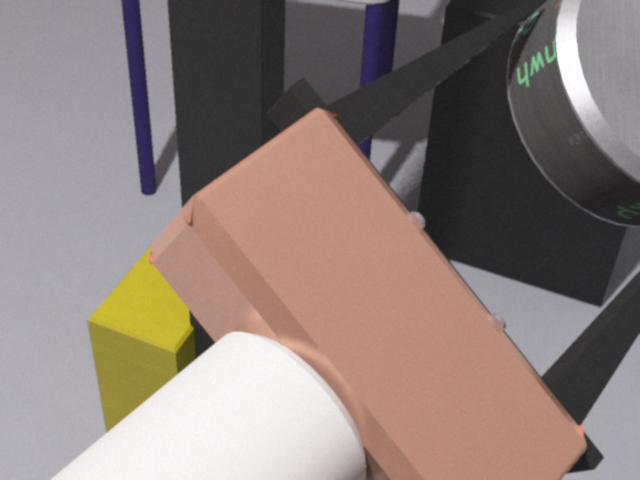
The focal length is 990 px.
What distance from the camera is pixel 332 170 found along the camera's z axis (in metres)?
0.25

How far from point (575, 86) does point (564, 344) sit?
4.309 ft

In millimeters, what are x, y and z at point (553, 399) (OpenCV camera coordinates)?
(60, 41, 255)

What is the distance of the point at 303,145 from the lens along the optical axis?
24.5cm

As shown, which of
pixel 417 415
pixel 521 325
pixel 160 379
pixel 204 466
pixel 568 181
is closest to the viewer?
pixel 204 466

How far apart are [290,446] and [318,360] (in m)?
0.02

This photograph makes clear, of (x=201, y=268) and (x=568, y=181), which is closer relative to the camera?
(x=201, y=268)

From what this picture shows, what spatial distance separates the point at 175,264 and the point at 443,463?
0.08 m

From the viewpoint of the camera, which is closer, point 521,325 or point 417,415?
point 417,415

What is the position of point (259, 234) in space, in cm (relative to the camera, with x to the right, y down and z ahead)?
(-1.4, -0.1, 23.3)

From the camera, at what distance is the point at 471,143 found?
152.0 centimetres

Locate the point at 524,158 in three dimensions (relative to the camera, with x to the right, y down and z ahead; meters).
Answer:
(0.309, -0.123, 1.498)

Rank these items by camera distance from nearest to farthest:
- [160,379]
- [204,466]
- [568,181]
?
[204,466], [568,181], [160,379]

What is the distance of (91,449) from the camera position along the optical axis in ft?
0.72

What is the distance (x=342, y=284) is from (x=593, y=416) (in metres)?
1.30

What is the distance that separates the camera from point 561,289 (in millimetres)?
1626

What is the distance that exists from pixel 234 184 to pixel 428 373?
2.57 inches

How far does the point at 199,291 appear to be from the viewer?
9.81 inches

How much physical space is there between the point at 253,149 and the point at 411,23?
143.5 centimetres

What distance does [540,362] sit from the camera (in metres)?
1.53

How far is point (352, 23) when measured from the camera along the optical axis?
7.428 ft

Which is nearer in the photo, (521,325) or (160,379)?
(160,379)

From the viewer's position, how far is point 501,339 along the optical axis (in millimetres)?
252
